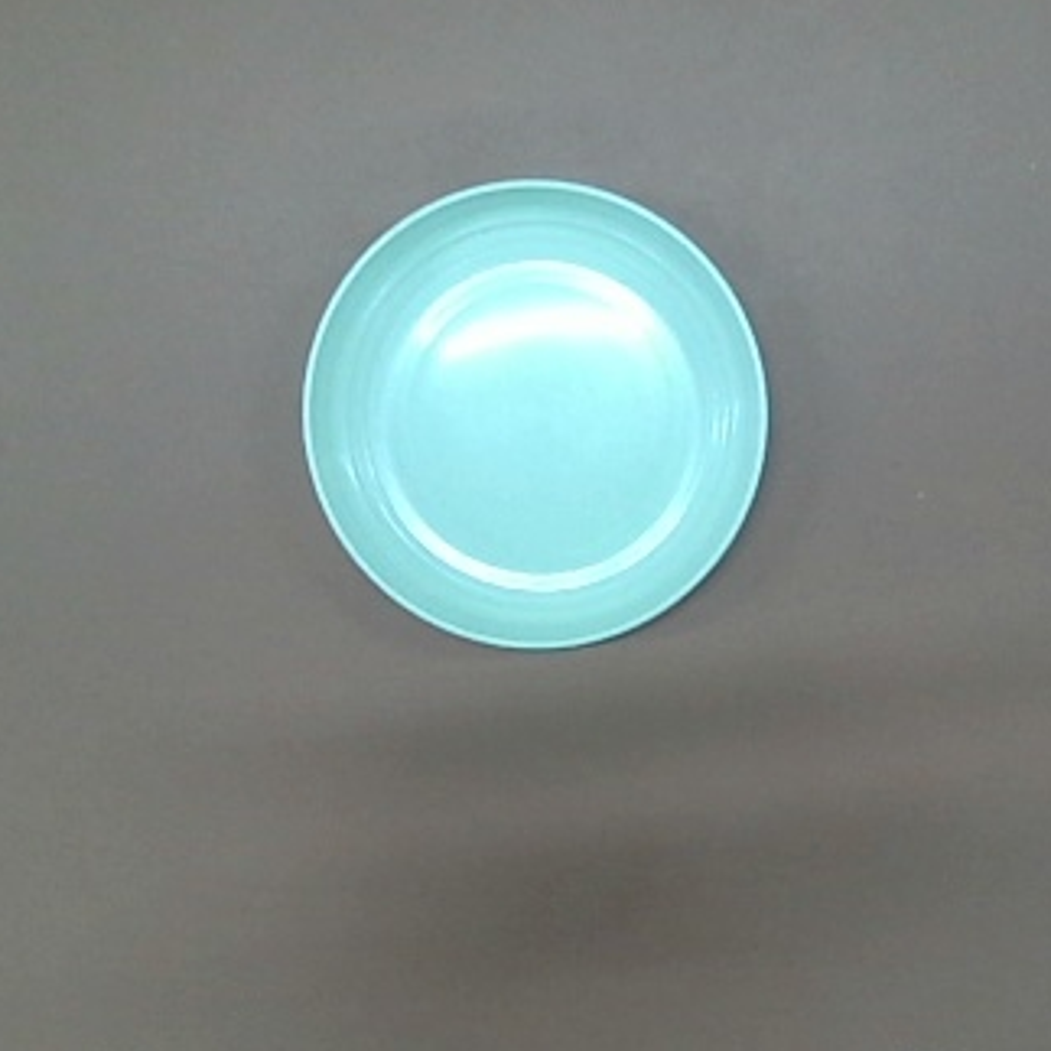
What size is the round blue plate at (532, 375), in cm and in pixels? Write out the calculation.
Real size ~ 19.5 cm
Edge pixels: (535, 183), (535, 645)
Apparent size = 645 - 183 = 462 px
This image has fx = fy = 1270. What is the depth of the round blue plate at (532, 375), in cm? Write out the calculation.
Depth = focal length * real size / apparent size = 1270 * 19.5 / 462 = 53.6 cm
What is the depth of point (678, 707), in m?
0.577
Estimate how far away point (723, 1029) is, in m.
0.599
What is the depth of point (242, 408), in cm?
56.2
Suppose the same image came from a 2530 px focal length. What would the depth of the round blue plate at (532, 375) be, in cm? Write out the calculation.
Depth = focal length * real size / apparent size = 2530 * 19.5 / 462 = 106.8 cm
